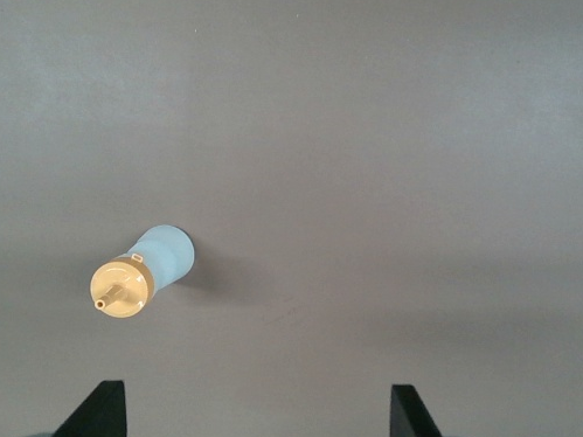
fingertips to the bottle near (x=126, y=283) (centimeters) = 27.1
